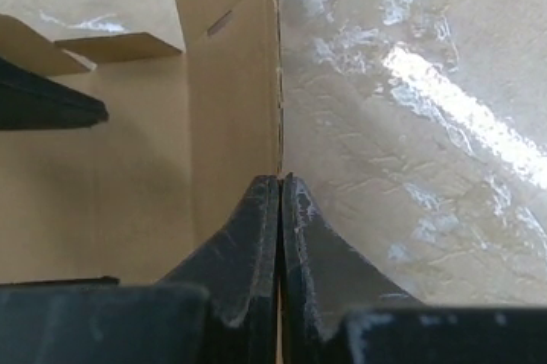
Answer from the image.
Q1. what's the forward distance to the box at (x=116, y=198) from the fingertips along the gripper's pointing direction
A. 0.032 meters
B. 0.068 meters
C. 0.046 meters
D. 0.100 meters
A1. B. 0.068 meters

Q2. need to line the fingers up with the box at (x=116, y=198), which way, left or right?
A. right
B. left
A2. B. left

